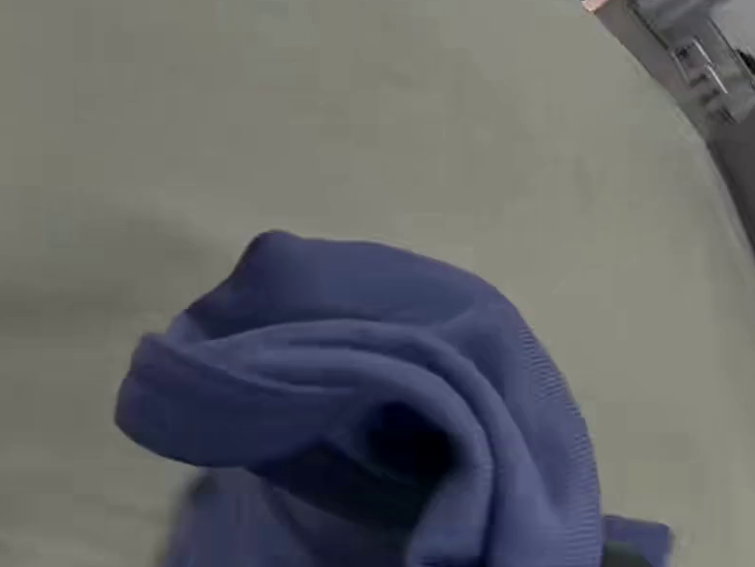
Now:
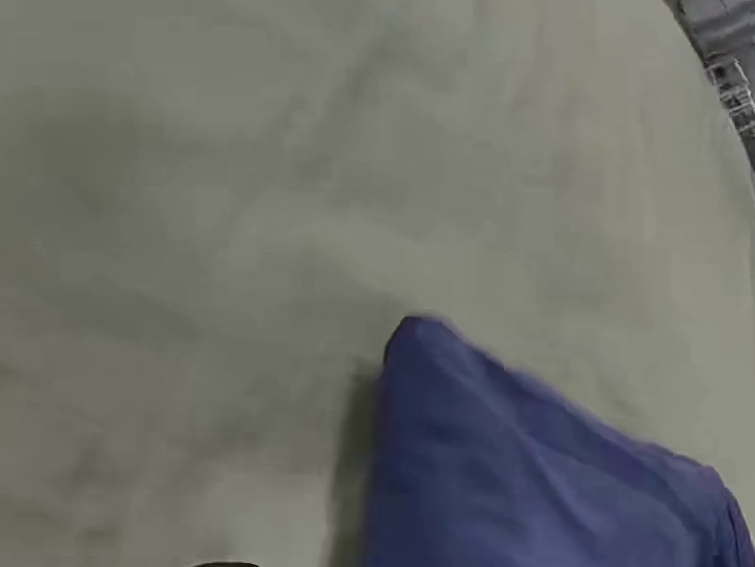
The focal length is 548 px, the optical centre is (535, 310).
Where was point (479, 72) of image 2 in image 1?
[398, 205]
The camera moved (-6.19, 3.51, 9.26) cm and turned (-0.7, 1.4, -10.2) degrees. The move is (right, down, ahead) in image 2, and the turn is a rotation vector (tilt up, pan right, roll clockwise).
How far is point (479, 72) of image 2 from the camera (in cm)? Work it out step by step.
In image 1: (398, 205)
Lens distortion: too large to triangulate
Estimated depth ≈ 28.6 cm
